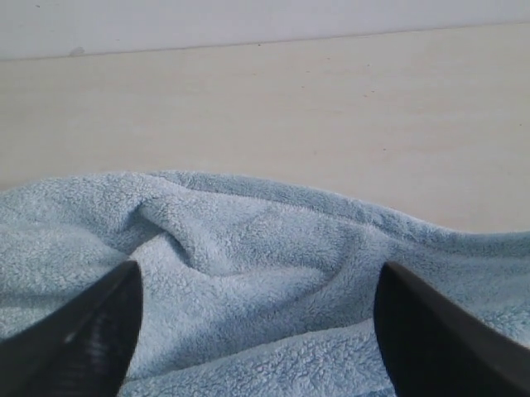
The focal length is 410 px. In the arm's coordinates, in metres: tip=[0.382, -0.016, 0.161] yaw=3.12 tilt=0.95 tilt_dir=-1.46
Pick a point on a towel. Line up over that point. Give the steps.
Towel: pixel (260, 269)
Where the gripper would land: (303, 378)
Offset right in the image ≈ -0.030 m
Offset up in the image ≈ 0.075 m
Image right, in the arm's axes = (cos(yaw), sin(yaw)) = (cos(3.12), sin(3.12)) = (-1.000, 0.022)
Image up, in the arm's axes = (-sin(yaw), cos(yaw)) = (-0.022, -1.000)
Move = offset right * image right + offset up * image up = -0.030 * (-1.000, 0.022) + 0.075 * (-0.022, -1.000) = (0.028, -0.076) m
Goal = tip + move = (0.382, -0.016) + (0.028, -0.076) = (0.410, -0.092) m
Length of the move = sqrt(0.028^2 + (-0.076)^2) = 0.081 m
Lined up before the move (within 0.02 m)? 0.081 >= 0.02, so no
